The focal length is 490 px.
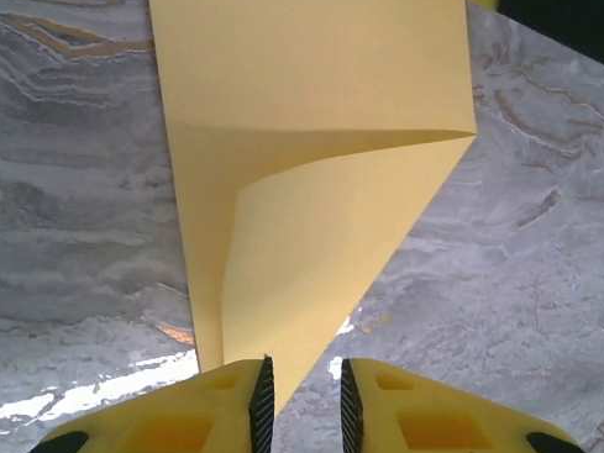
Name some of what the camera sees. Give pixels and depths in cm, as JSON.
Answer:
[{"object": "sheet", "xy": [306, 91], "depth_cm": 13.7}]

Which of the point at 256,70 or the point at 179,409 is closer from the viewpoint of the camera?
the point at 179,409

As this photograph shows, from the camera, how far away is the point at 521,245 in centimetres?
18.4

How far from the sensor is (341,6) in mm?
137

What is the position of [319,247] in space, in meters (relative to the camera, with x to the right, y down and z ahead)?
(0.005, 0.006, 0.148)

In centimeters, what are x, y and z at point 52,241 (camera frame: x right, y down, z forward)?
(-6.0, 0.4, 11.5)

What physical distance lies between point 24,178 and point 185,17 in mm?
55

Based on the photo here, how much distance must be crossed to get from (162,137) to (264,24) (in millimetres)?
42

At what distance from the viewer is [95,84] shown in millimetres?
113

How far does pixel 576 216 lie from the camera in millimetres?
196

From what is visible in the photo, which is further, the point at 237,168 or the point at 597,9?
the point at 237,168

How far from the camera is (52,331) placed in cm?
11.8

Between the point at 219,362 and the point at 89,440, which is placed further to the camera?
the point at 219,362

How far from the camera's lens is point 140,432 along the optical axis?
0.067 m

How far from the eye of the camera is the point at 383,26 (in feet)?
0.472

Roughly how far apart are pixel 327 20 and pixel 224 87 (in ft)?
0.121

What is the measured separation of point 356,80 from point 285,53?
2.4 cm

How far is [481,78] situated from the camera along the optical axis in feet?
0.536
